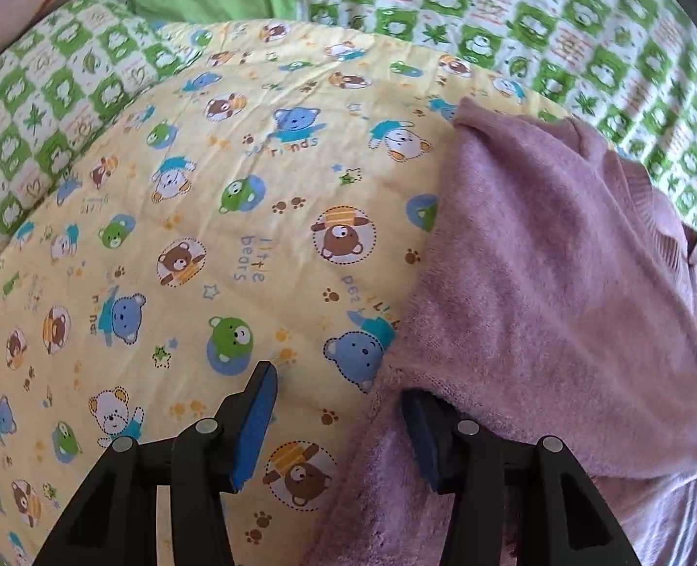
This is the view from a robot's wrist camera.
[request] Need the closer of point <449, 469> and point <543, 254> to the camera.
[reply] point <449, 469>
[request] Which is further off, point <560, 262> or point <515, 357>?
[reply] point <560, 262>
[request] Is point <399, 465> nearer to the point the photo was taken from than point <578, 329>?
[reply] yep
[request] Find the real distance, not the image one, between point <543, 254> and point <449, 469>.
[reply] around 12.2 cm
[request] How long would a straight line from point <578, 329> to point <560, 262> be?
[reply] around 3.6 cm
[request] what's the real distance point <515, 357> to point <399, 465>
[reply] around 6.4 cm
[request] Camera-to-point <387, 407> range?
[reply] around 10.0 cm
